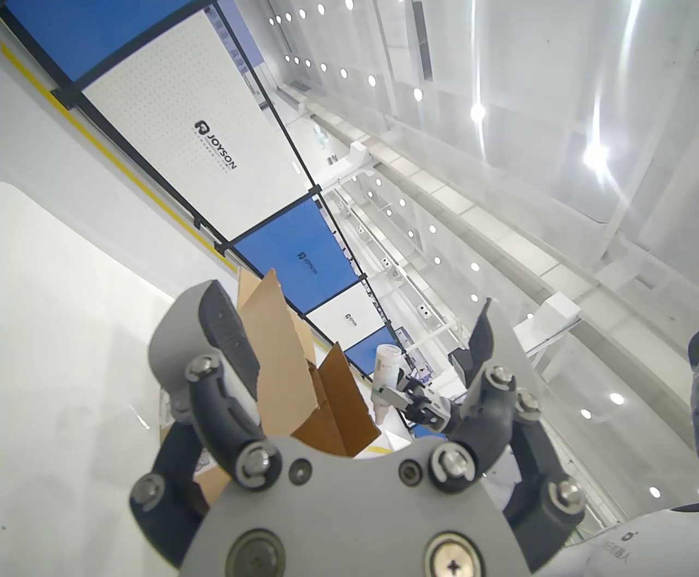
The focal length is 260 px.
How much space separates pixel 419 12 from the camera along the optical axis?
7.24m

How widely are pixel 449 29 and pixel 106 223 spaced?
9525 millimetres

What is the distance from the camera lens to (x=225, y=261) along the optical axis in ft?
8.49

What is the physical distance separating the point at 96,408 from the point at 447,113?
34.501 ft

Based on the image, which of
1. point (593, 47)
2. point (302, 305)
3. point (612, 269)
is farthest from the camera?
point (612, 269)

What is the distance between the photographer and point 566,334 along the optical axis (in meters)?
7.25

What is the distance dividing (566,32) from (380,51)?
623.3cm

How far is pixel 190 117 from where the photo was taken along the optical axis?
1.82 meters

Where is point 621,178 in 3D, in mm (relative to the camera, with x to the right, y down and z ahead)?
(6020, -2510, 5474)

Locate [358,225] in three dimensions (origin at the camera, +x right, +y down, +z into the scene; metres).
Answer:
(0.084, -2.727, 11.409)

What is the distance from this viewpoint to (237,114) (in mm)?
1920

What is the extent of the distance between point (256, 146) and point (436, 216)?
360.56 inches

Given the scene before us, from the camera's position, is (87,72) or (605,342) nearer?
(87,72)

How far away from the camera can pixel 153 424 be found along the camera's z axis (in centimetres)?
37.4

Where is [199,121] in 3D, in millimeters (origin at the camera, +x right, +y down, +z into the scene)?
(-1169, -1231, 1852)

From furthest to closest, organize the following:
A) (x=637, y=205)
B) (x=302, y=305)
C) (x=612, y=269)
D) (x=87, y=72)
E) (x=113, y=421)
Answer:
(x=612, y=269) → (x=637, y=205) → (x=302, y=305) → (x=87, y=72) → (x=113, y=421)

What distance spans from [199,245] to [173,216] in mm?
294

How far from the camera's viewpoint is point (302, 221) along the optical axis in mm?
2715

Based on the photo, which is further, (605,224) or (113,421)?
(605,224)

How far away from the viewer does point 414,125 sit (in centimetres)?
974.5

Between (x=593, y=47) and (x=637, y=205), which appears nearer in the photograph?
(x=593, y=47)

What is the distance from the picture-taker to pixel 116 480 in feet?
0.95

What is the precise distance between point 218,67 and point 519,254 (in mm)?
8444
